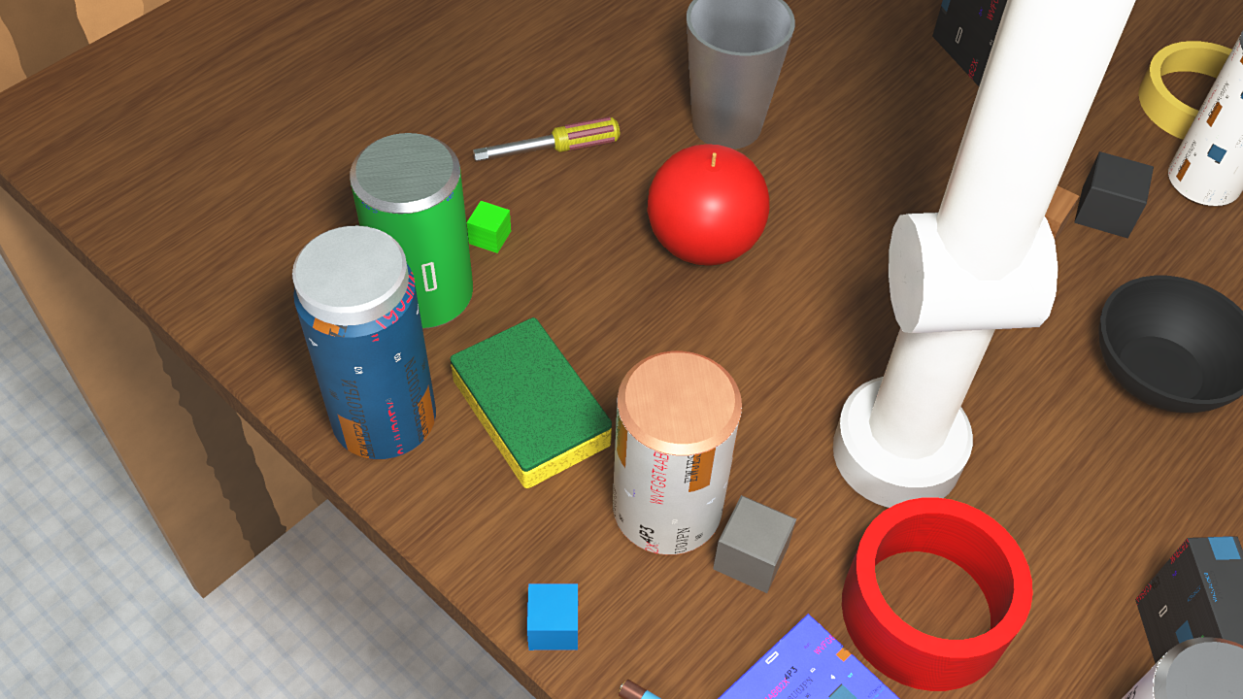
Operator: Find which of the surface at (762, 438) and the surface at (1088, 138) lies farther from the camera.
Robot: the surface at (1088, 138)
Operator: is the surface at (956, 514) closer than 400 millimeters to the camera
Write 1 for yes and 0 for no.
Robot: 0
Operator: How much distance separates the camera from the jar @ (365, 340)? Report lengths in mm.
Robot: 670 millimeters
